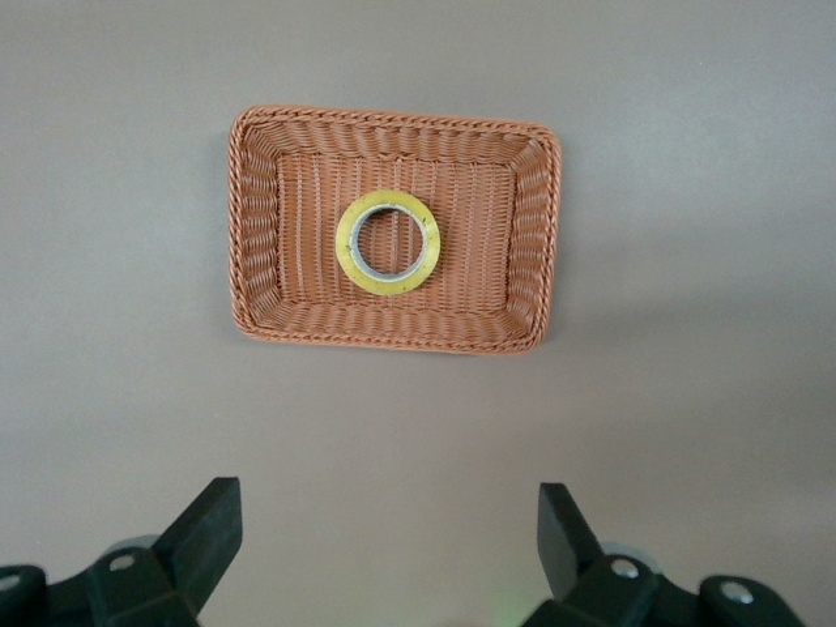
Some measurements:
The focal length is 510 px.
- is the brown wicker basket thinner than 0.3 m across
(yes/no)
= Yes
- Jaw opening for the tape? (Unit: meters) Digits only.
= 0.111
- Whats the length of the brown wicker basket
(Unit: meters) Digits only.
= 0.345
- What depth would a depth sensor at the camera report for the tape? (Unit: meters) Digits only.
= 0.553
- What is the distance between the camera and the brown wicker basket? (Unit: meters) Digits only.
= 0.581
